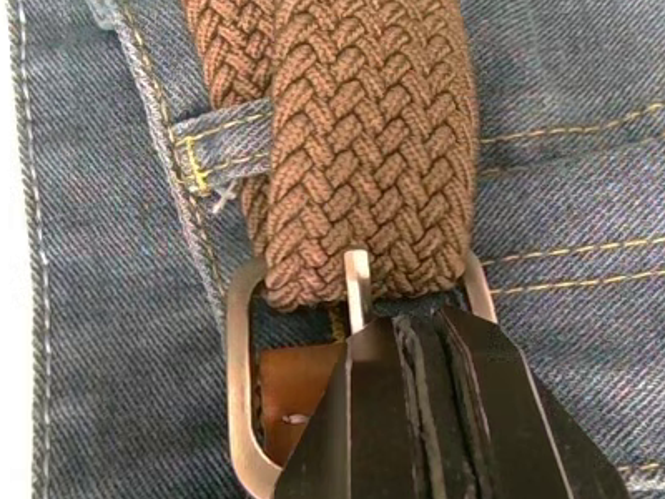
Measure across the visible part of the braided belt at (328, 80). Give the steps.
Real size ≈ 4.4 cm
Edges: (215, 104), (467, 51)
Apparent size = √((467 - 215)² + (104 - 51)²) = 258 px
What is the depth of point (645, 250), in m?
0.116
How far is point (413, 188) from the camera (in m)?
0.097
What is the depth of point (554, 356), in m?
0.111
